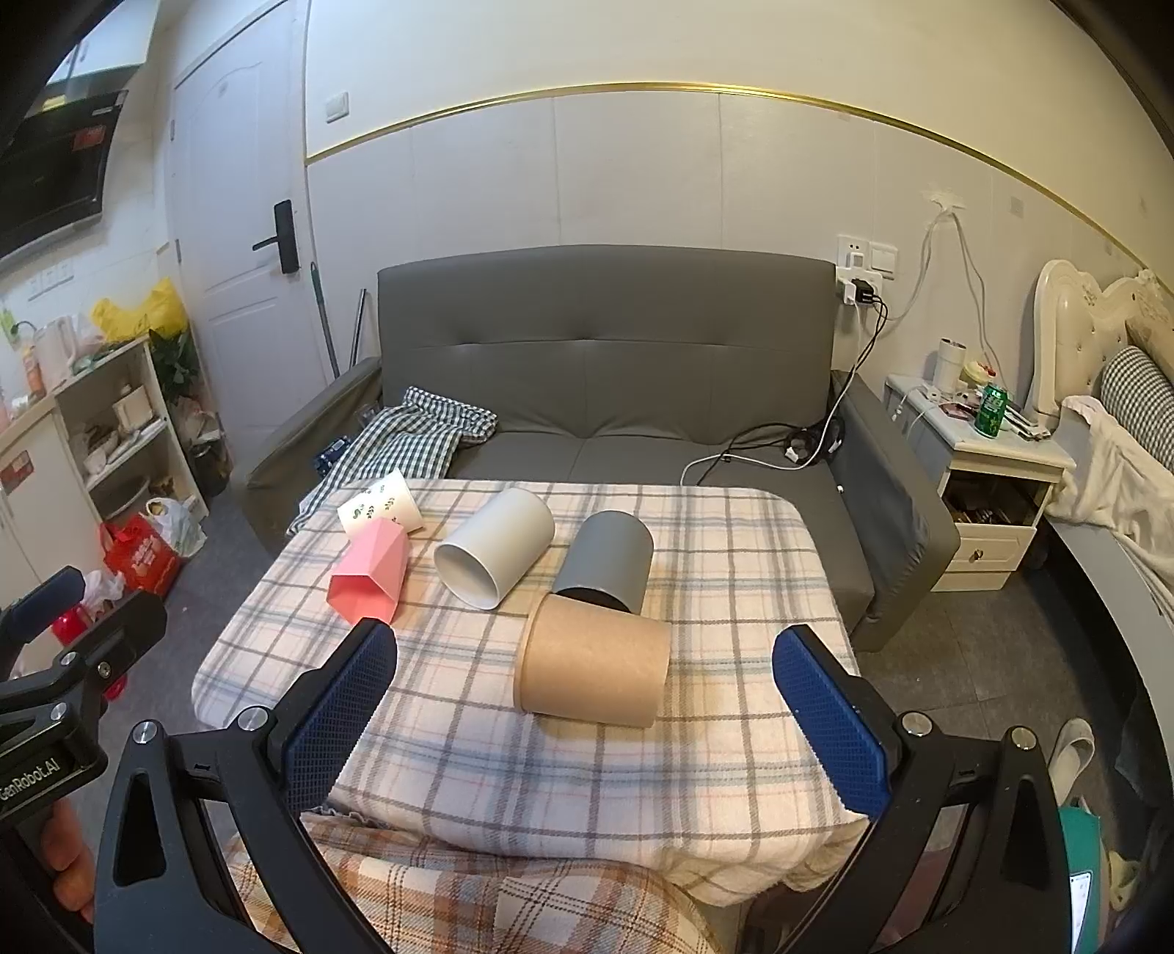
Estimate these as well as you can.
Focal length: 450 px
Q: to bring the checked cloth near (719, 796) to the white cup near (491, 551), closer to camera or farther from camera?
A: Farther
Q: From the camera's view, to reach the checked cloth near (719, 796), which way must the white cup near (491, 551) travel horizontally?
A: Right
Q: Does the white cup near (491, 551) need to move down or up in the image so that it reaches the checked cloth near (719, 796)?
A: Down
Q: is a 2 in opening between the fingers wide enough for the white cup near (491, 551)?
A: No
